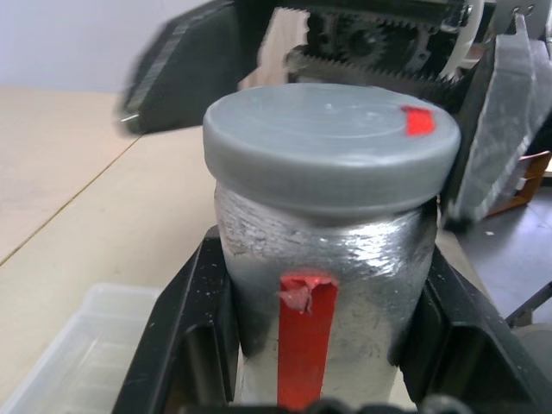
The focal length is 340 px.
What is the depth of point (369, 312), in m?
0.06
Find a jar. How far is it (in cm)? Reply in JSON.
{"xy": [299, 181], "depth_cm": 5.1}
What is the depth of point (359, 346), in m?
0.06
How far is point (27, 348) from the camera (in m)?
0.20
